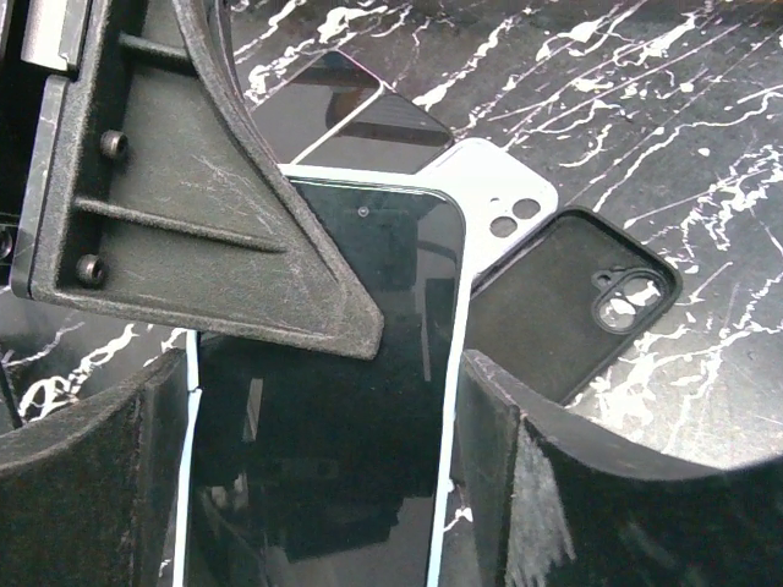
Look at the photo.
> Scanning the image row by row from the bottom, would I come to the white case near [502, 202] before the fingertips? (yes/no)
no
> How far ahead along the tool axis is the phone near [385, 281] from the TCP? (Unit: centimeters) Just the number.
1.1
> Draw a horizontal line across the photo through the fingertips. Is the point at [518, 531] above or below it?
below
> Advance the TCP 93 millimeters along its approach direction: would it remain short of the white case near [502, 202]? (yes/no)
yes
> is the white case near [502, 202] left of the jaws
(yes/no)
no
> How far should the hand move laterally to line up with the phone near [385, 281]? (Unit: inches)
0.6 to the right
